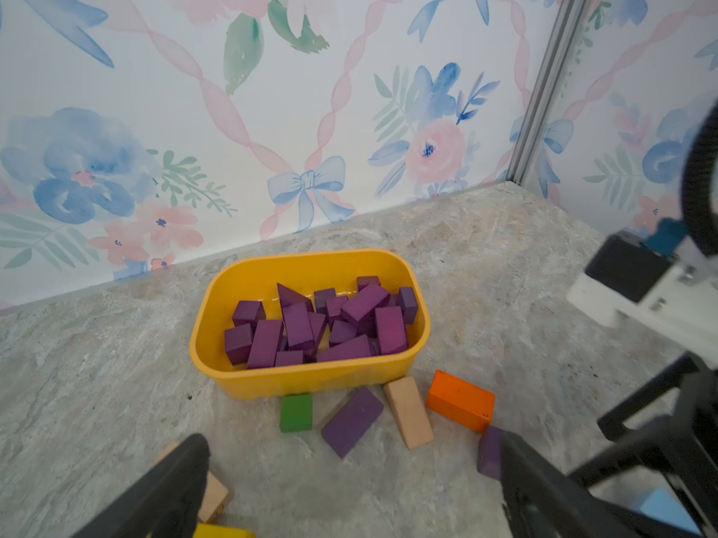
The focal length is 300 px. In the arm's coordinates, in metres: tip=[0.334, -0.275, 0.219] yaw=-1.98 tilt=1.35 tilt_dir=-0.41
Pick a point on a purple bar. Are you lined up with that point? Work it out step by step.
Purple bar: pixel (352, 422)
Going straight down, the gripper lands: below the image
Error right in the image ≈ -0.003 m
Error up in the image ≈ 0.097 m
Image right, in the arm's axes = (cos(yaw), sin(yaw)) = (cos(-1.98), sin(-1.98)) = (-0.398, -0.917)
Image up, in the arm's axes = (-sin(yaw), cos(yaw)) = (0.917, -0.398)
Move = error right × image right + error up × image up = -0.003 × (-0.398, -0.917) + 0.097 × (0.917, -0.398) = (0.090, -0.036) m
New position = tip + move = (0.334, -0.275) + (0.090, -0.036) = (0.424, -0.311) m
Length of the move = √(0.090² + (-0.036)²) = 0.097 m
Lined up (within 0.02 m)? 0.097 ≥ 0.02, so no
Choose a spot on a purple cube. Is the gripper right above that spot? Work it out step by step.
Purple cube: pixel (490, 452)
Going straight down, the gripper lands: below the image
Error right in the image ≈ 0.117 m
Error up in the image ≈ 0.067 m
Image right, in the arm's axes = (cos(yaw), sin(yaw)) = (cos(-1.98), sin(-1.98)) = (-0.398, -0.917)
Image up, in the arm's axes = (-sin(yaw), cos(yaw)) = (0.917, -0.398)
Move = error right × image right + error up × image up = 0.117 × (-0.398, -0.917) + 0.067 × (0.917, -0.398) = (0.015, -0.134) m
New position = tip + move = (0.334, -0.275) + (0.015, -0.134) = (0.349, -0.409) m
Length of the move = √(0.015² + (-0.134)²) = 0.135 m
Lined up (within 0.02 m)? 0.135 ≥ 0.02, so no
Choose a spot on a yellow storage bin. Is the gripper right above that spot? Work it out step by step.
Yellow storage bin: pixel (303, 379)
Going straight down, the gripper lands: below the image
Error right in the image ≈ -0.051 m
Error up in the image ≈ 0.122 m
Image right, in the arm's axes = (cos(yaw), sin(yaw)) = (cos(-1.98), sin(-1.98)) = (-0.398, -0.917)
Image up, in the arm's axes = (-sin(yaw), cos(yaw)) = (0.917, -0.398)
Move = error right × image right + error up × image up = -0.051 × (-0.398, -0.917) + 0.122 × (0.917, -0.398) = (0.132, -0.002) m
New position = tip + move = (0.334, -0.275) + (0.132, -0.002) = (0.466, -0.277) m
Length of the move = √(0.132² + (-0.002)²) = 0.132 m
Lined up (within 0.02 m)? 0.132 ≥ 0.02, so no
